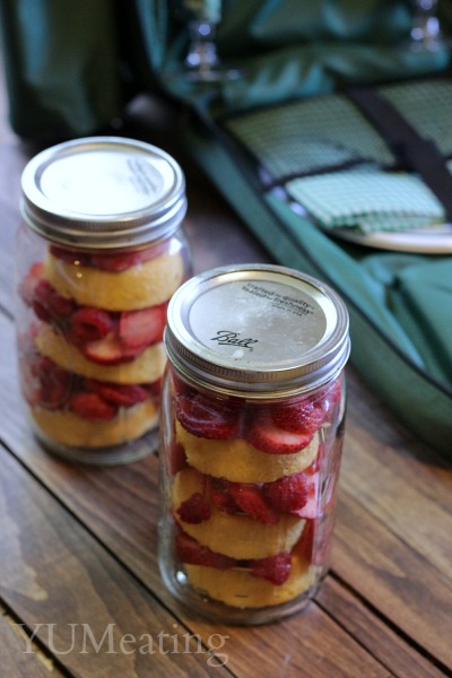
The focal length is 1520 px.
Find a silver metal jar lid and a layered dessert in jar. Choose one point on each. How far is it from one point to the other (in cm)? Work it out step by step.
Silver metal jar lid: pixel (257, 330), depth: about 78.1 cm
Layered dessert in jar: pixel (251, 441), depth: about 76.8 cm
Offset across the image: about 5.6 cm
Depth offset = 78.1 - 76.8 = 1.3 cm
Straight-line distance = sqrt(offset across the image^2 + depth offset^2) = sqrt(5.6^2 + 1.3^2) = 5.7 cm
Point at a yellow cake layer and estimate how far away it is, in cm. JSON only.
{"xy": [242, 459], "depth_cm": 77.1}
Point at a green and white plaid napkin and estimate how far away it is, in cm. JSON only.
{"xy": [367, 200], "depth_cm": 107.6}
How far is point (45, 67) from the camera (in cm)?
118.0
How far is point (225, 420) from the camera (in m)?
0.768
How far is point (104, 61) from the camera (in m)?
1.197
